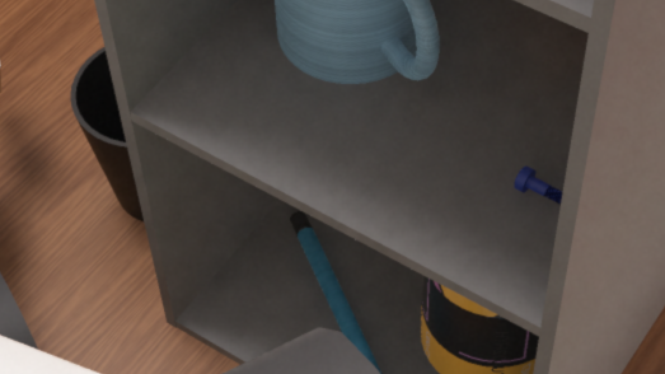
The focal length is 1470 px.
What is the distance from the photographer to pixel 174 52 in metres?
0.707

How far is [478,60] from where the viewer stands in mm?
709

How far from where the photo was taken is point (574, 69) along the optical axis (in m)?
0.704

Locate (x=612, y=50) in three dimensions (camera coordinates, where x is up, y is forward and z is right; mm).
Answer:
(44, 482, 91)

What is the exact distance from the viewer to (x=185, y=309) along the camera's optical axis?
2.778ft

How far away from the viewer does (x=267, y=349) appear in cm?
82.9

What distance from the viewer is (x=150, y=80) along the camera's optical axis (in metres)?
0.699

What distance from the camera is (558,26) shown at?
721mm

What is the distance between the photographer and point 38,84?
965 millimetres

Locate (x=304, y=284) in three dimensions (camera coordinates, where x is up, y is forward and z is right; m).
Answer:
(-0.056, 0.855, -0.016)

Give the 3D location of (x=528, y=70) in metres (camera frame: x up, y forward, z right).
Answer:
(0.055, 0.704, 0.093)

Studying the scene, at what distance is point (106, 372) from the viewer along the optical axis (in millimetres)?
831
